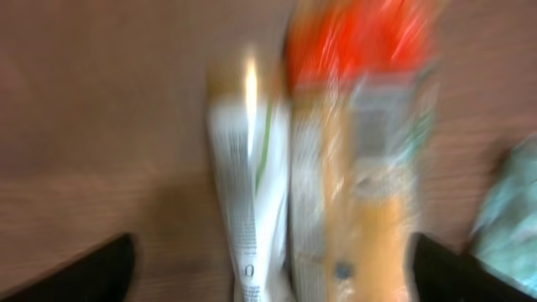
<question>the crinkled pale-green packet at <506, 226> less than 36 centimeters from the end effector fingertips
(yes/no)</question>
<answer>yes</answer>
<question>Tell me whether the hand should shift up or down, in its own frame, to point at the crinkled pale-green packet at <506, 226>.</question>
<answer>down</answer>
